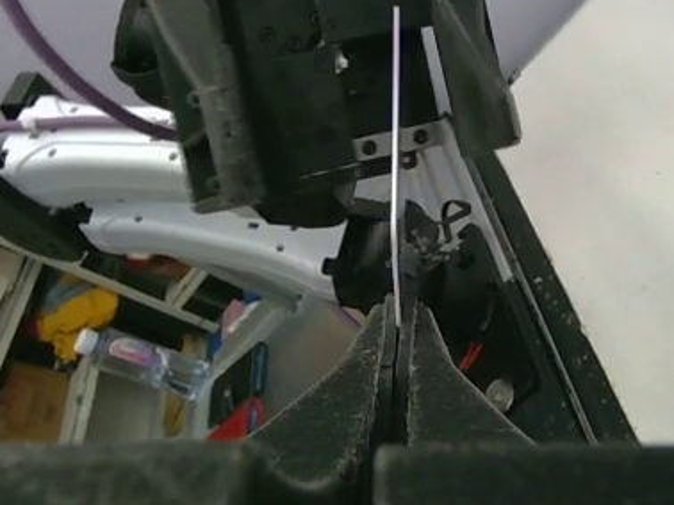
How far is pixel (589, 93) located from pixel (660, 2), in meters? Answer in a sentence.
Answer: It comes to 0.097 m.
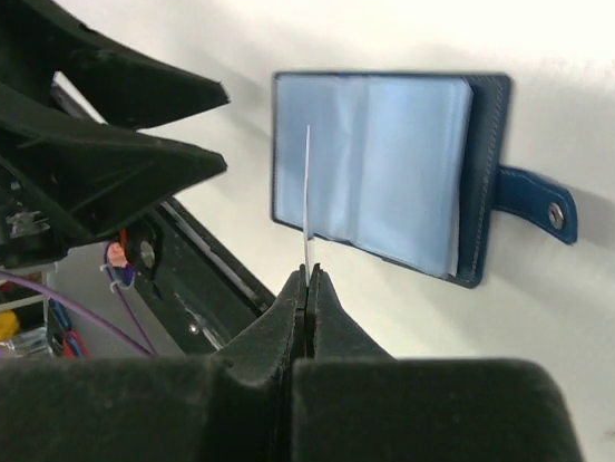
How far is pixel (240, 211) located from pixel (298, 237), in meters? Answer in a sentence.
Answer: It comes to 0.069 m.
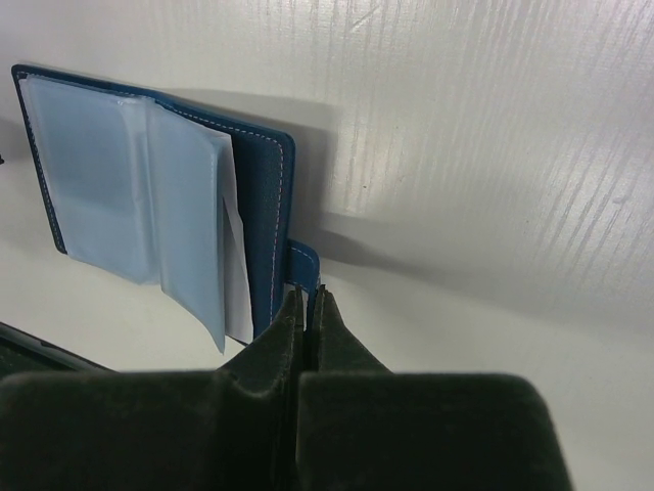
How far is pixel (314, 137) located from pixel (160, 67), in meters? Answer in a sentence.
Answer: It comes to 0.072 m.
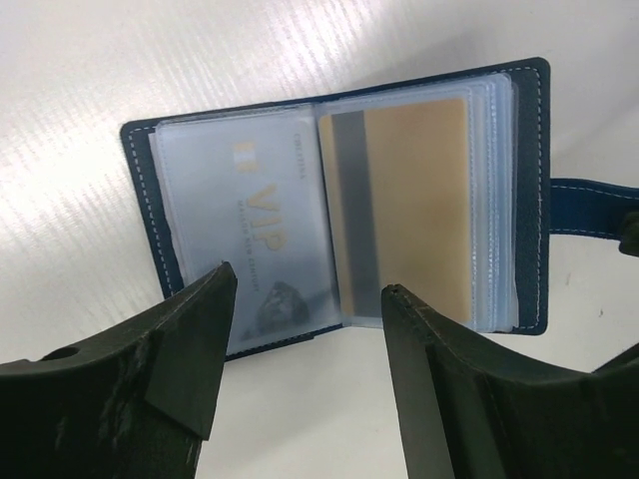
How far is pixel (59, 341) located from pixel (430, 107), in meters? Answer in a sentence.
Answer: It comes to 0.169 m.
